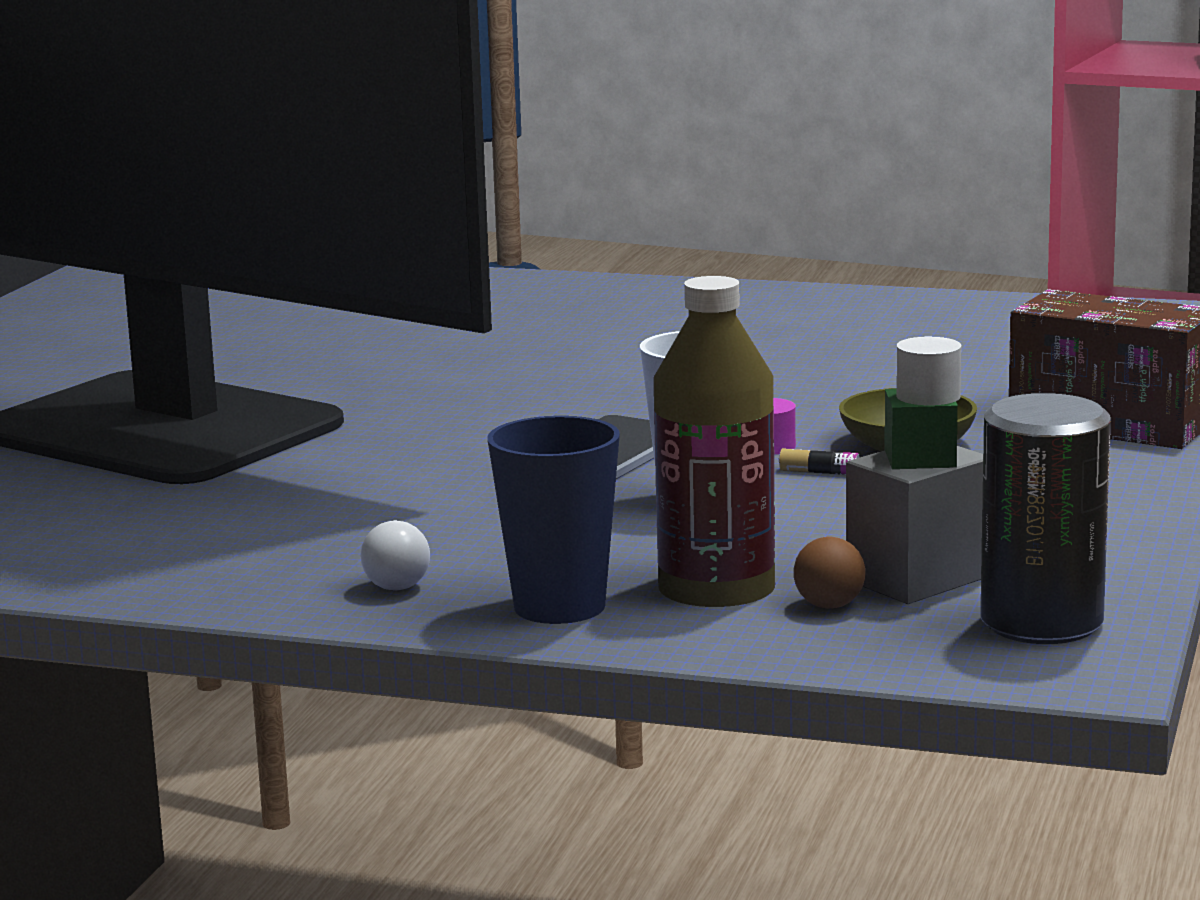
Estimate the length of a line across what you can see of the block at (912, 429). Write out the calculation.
True size ≈ 3.9 cm
Edges: (885, 429), (956, 429)
Size in the image = 956 - 885 = 71 px
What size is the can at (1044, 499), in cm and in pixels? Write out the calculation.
True size ≈ 13.3 cm
Edges: (1039, 643), (1048, 393)
Size in the image = √((1048 - 1039)² + (643 - 393)²) = 250 px
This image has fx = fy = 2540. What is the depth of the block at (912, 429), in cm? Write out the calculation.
Depth = focal length × true size / size in the image = 2540 × 3.9 / 71 = 139.5 cm
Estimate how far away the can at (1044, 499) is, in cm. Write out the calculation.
Depth = focal length × true size / size in the image = 2540 × 13.3 / 250 = 135.1 cm
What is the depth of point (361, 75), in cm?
156.5
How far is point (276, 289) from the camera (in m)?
1.657
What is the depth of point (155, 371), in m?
1.760
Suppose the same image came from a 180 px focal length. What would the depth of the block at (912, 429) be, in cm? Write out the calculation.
Depth = focal length × true size / size in the image = 180 × 3.9 / 71 = 9.9 cm
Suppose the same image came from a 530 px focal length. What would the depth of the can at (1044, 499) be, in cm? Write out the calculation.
Depth = focal length × true size / size in the image = 530 × 13.3 / 250 = 28.2 cm
